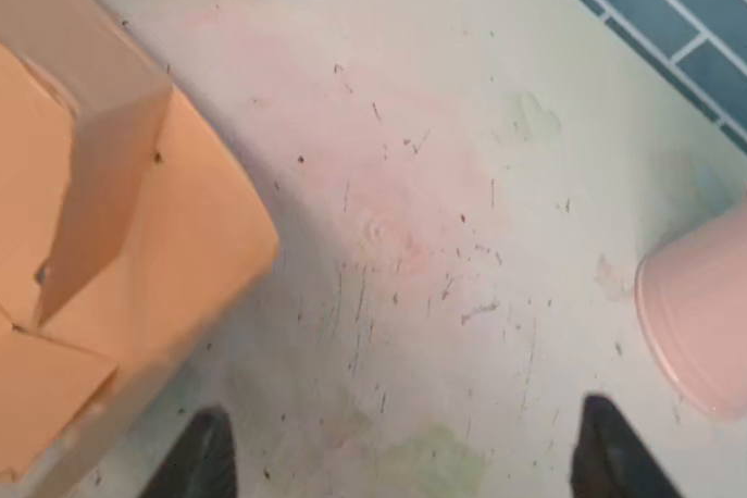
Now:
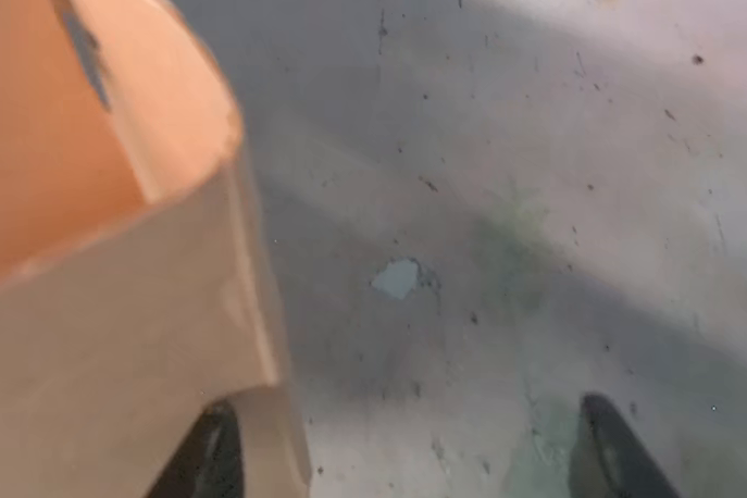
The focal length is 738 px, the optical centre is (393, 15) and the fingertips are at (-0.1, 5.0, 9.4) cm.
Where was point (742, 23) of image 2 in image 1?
[330, 147]
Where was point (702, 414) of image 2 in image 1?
[249, 355]
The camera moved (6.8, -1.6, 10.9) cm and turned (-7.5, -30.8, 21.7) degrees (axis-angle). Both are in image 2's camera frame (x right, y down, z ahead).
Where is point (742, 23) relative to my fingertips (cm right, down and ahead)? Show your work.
Same point in image 1: (330, 147)
Lens distortion: small, but non-square pixels can throw off triangulation
Estimated depth: about 22.8 cm
Right of the camera = (x - centre x) * depth / focal length = (742 - 393) * 22.8 / 738 = 10.8 cm
Down from the camera = (y - centre y) * depth / focal length = (23 - 15) * 22.8 / 738 = 0.2 cm
Offset = (right, down, depth) - fingertips = (10.8, 0.2, 22.8) - (-0.1, 5.0, 9.4) = (10.9, -4.8, 13.4) cm
Would the fingertips close on that exact spot? no
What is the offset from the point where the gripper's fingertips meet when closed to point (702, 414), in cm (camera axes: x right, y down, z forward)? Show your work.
Same point in image 1: (249, 355)
Lens distortion: small
With the camera's turn undone = (249, 355) rotated by (7.5, 30.8, -21.7) degrees = (773, 220)
Disparity in y = 220 - 414 = -194 px
Pixels from centre = 220 - 15 = 205 px
Depth = (focal length * move down - pixels from centre * move ahead) / disparity = (738 * (-1.6) - 205 * 10.9) / (-194) = (-1180.8 - 2234.5) / (-194) = -3415.3 / (-194) = 17.6 cm
Right of the camera: about 7.3 cm
Down from the camera: about 8.9 cm
Offset = (right, down, depth) - fingertips = (7.3, 8.9, 17.6) - (-0.1, 5.0, 9.4) = (7.4, 3.9, 8.2) cm
Would the fingertips close on that exact spot? no
